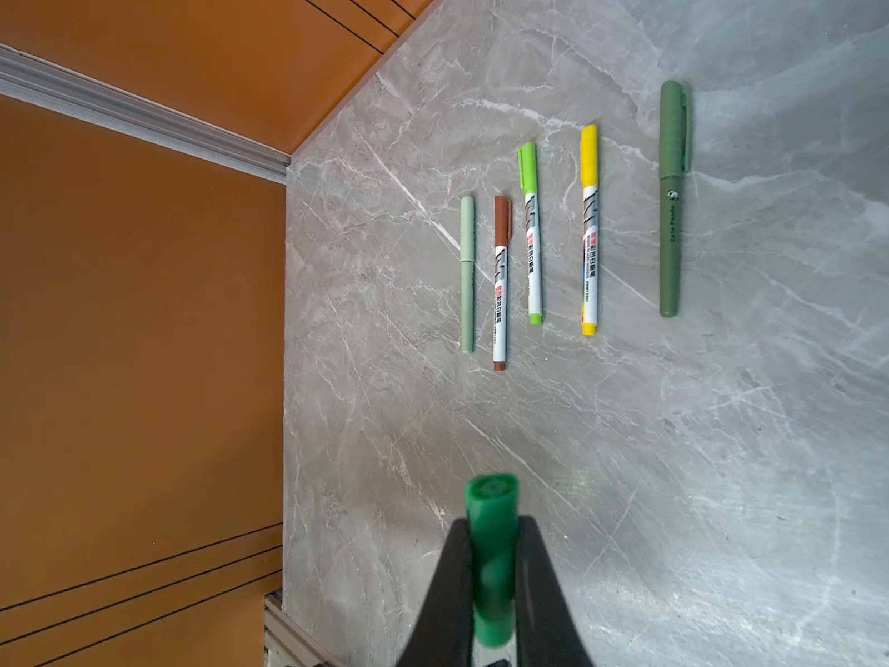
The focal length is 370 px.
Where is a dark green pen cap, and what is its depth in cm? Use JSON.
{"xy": [676, 109], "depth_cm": 23.4}
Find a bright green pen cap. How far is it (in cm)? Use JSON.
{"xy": [528, 154], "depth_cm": 31.1}
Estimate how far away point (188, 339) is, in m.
0.59
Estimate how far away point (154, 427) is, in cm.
55.6
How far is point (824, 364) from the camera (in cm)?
18.7
